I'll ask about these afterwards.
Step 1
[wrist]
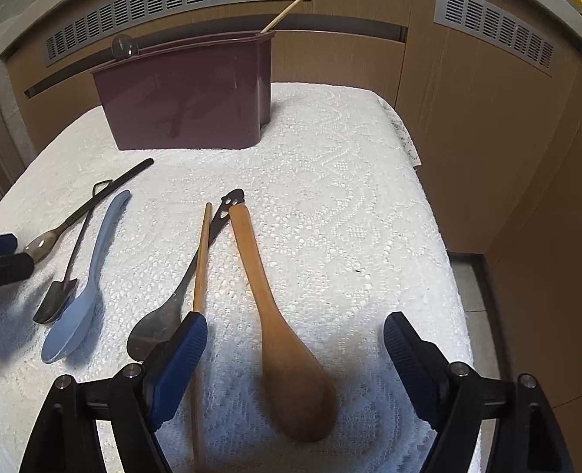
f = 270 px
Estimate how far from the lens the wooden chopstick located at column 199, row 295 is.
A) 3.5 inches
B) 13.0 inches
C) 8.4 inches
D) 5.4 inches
D
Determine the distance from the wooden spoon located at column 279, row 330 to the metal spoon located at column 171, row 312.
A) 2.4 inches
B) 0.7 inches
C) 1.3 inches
A
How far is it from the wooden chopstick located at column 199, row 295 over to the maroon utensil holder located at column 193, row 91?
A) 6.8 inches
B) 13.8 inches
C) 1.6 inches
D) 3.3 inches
A
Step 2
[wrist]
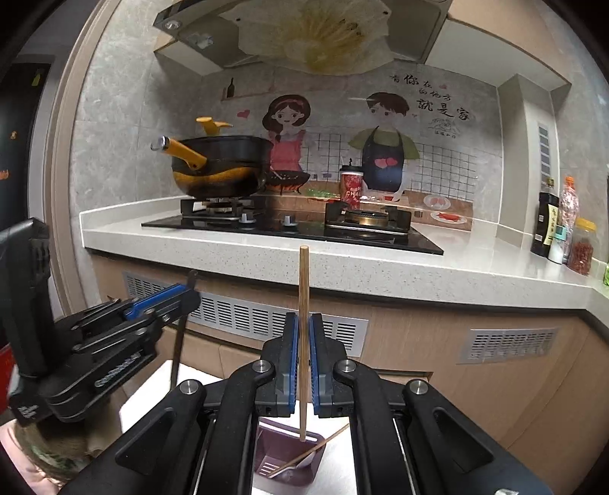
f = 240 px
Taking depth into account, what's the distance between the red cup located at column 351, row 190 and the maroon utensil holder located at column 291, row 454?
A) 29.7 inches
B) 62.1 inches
A
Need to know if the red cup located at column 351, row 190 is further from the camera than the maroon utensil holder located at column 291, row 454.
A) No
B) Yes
B
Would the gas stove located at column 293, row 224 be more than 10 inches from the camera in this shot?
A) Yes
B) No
A
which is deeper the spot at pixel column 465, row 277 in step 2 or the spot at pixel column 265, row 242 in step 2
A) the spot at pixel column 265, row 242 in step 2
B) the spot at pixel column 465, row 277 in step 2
A
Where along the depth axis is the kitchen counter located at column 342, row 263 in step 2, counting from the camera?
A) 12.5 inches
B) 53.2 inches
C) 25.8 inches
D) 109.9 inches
A
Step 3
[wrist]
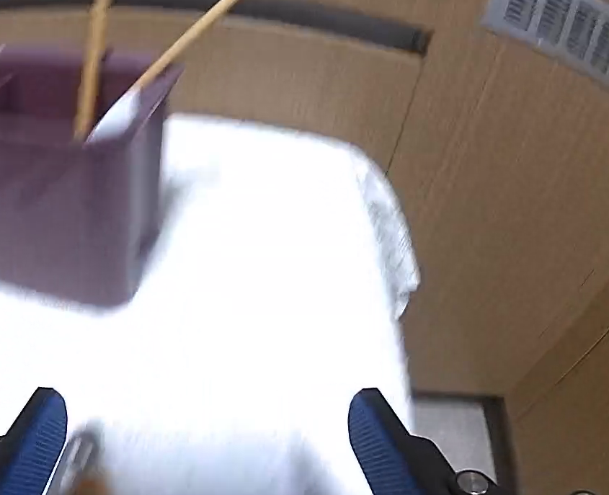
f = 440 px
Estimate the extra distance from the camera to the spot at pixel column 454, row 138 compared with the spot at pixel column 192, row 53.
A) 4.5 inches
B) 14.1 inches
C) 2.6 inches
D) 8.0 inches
C
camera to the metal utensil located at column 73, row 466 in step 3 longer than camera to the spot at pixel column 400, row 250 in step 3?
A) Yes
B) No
B
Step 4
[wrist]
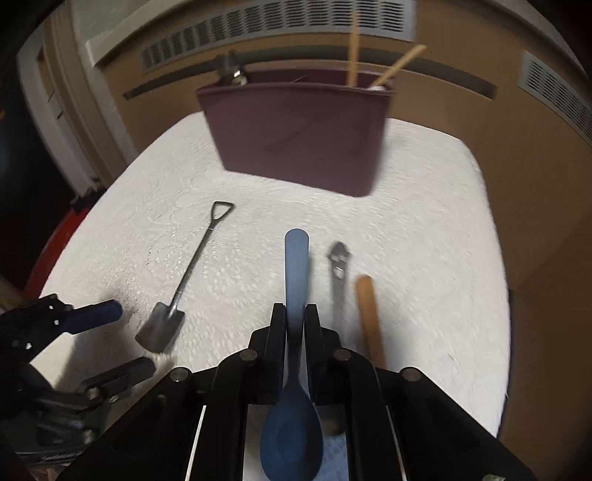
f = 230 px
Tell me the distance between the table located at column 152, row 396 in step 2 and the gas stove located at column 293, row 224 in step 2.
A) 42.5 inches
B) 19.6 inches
B
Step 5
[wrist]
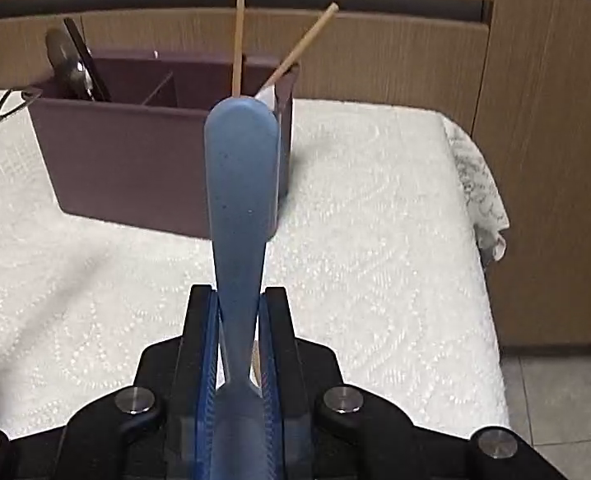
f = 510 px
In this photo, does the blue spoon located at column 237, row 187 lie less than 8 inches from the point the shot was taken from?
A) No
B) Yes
B
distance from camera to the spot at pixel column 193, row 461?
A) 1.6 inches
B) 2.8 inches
B
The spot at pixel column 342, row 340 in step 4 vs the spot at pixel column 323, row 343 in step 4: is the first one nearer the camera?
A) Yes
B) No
B
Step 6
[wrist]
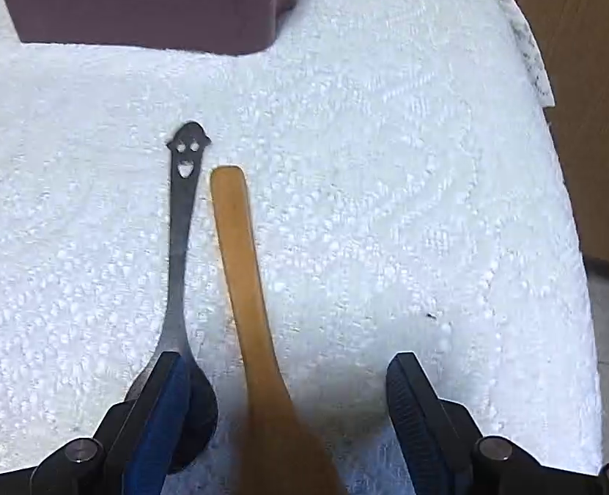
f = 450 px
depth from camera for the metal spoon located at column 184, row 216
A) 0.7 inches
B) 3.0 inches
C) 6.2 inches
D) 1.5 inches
C
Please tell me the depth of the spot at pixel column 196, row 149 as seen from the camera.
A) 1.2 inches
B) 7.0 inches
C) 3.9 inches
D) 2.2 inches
B
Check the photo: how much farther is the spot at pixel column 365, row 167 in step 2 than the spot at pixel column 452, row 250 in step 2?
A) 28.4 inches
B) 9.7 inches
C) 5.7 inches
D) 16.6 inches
D
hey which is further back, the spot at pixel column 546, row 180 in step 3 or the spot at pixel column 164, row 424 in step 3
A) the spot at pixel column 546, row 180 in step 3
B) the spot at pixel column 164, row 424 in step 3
A
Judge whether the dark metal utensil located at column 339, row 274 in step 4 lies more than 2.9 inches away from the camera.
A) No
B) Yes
B
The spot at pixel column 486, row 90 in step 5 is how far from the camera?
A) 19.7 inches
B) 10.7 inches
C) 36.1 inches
A
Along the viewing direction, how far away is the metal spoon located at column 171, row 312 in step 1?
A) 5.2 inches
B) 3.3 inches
A
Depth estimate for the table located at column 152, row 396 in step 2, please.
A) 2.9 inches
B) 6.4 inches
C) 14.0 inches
C
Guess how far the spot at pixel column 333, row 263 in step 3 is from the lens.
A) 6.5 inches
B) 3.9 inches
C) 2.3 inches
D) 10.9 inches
D
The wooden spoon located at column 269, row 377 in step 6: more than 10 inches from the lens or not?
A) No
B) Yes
A
